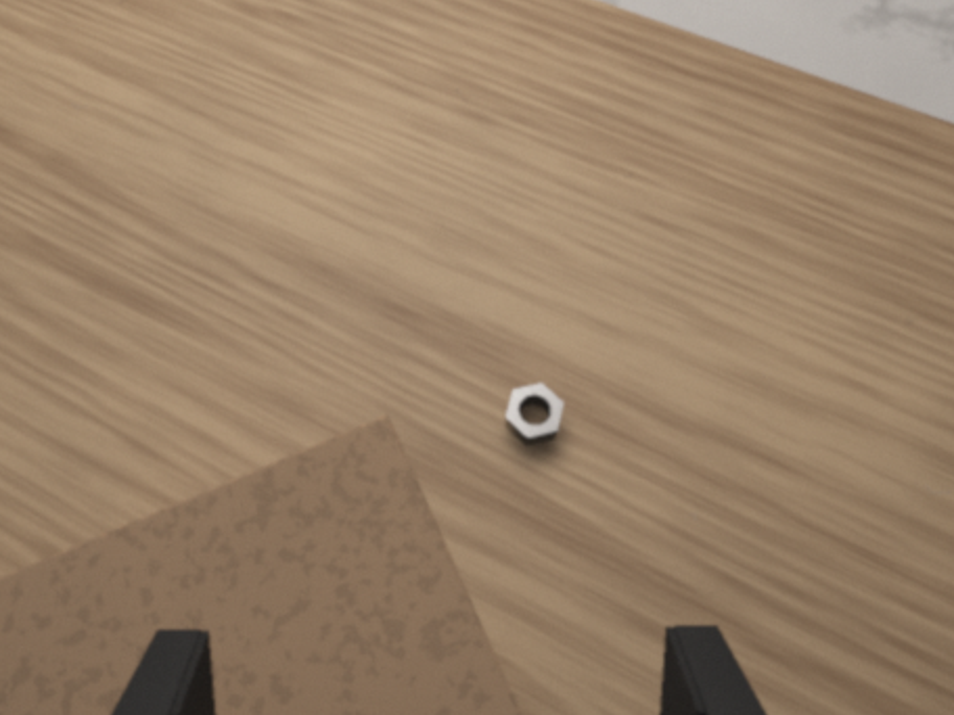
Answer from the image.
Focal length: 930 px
**The nut, left of the hand or right of it? Format: JSON**
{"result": "right"}

**Which is closer to the gripper's jaws: pixel (724, 511), or pixel (685, 189)? Format: JSON**
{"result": "pixel (724, 511)"}

**What is the remaining forward travel for the fingers to reach the nut in centimetres? Format: JSON**
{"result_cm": 8.4}

**fingertips to pixel (178, 343), full move in tool frame pls
Give it in centimetres. Format: JSON Use signs: + is right and up and forward.**
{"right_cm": -6.9, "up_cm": 2.2, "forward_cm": 10.3}

**Tell me the up/down offset of the nut relative to the end effector's line of sight in the wrist image. Give it in centimetres. Format: JSON Positive means up.**
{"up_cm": 1.4}

